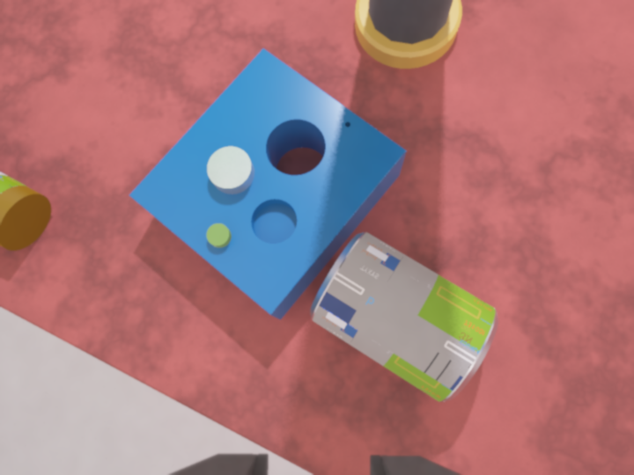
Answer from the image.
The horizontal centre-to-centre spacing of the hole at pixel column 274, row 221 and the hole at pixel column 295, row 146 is 5.8 cm.
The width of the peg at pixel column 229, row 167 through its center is 3.1 cm.
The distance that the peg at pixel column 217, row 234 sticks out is 0.8 cm.
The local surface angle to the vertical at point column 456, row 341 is 88°.
